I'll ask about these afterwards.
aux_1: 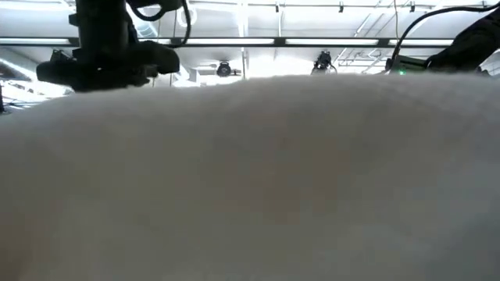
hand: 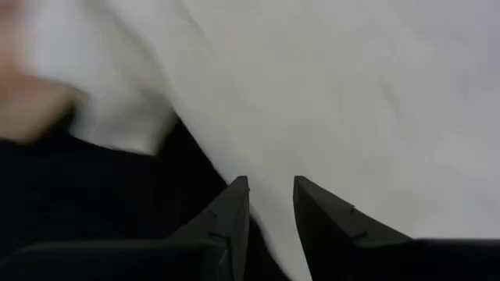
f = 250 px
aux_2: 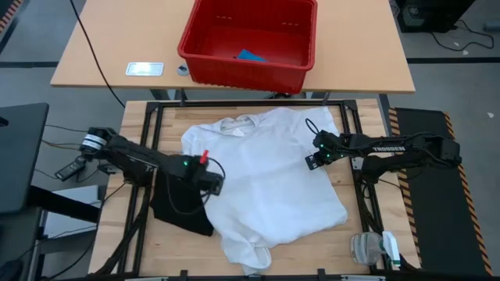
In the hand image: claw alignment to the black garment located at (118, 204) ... 113 mm left and 54 mm down
